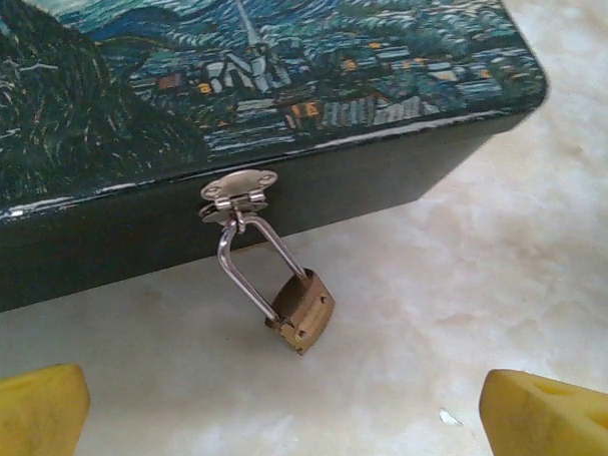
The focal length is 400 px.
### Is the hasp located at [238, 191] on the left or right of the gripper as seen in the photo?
Left

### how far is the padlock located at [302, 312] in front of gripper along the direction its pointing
2.5 inches

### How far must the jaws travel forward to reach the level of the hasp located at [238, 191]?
1.7 inches

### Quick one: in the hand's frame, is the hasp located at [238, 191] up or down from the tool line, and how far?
Up by 1.4 inches

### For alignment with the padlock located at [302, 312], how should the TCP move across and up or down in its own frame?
Right by 0.3 inches / down by 1.0 inches

